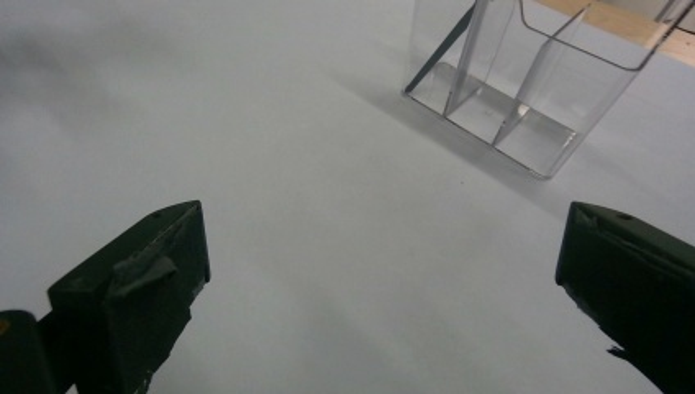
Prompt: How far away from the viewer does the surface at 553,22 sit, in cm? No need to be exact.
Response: Estimated at 35 cm.

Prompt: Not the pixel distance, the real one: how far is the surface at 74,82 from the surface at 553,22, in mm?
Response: Best guess: 432 mm.

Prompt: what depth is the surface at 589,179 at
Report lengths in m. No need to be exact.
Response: It's roughly 0.24 m from the lens.

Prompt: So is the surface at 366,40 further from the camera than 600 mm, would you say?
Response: No.

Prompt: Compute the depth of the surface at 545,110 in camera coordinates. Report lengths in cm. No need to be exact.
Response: 21 cm.

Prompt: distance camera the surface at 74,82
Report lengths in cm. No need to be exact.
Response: It's 28 cm away.

